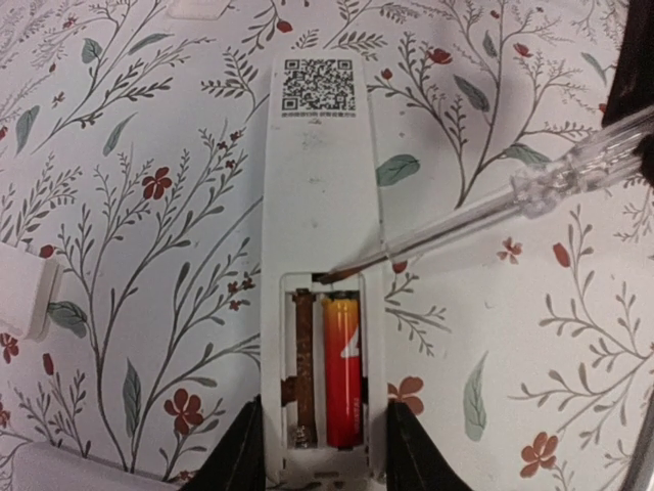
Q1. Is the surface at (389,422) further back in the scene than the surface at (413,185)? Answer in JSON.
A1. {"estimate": false}

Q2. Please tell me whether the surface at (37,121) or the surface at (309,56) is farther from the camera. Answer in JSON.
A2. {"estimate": "surface at (37,121)"}

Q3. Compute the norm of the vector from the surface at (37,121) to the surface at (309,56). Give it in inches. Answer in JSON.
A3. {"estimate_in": 6.3}

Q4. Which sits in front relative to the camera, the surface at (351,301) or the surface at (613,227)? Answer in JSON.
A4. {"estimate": "surface at (351,301)"}

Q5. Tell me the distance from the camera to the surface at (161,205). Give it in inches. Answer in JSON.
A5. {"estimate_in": 5.0}

